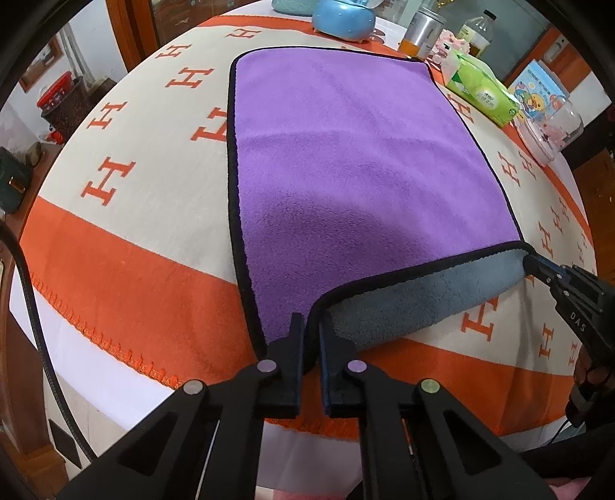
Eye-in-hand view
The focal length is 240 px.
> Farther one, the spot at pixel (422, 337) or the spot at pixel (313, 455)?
spot at pixel (422, 337)
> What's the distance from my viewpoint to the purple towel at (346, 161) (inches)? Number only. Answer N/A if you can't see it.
6.6
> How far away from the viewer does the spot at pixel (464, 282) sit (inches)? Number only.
6.1
